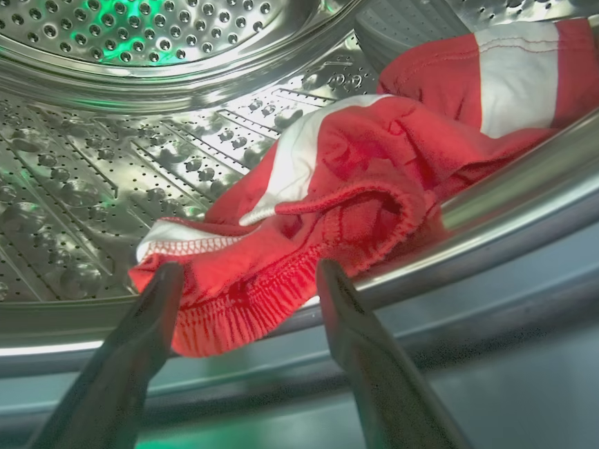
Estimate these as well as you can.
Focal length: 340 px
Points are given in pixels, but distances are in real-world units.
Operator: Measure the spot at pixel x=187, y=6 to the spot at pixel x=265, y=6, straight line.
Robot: 6.7 cm
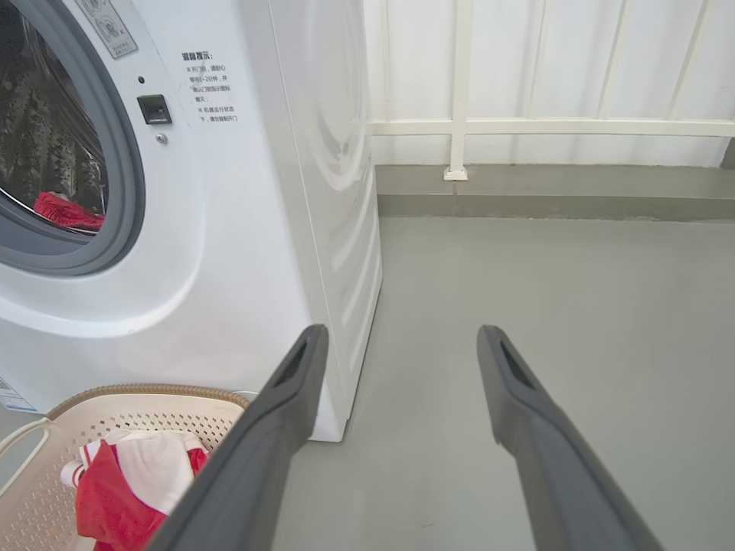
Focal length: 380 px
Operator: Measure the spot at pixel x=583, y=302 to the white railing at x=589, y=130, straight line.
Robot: 62.0 cm
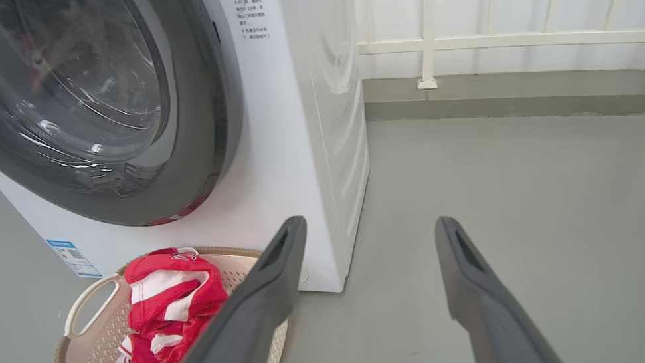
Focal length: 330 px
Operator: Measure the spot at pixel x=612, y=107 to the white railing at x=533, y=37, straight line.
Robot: 36.5 cm
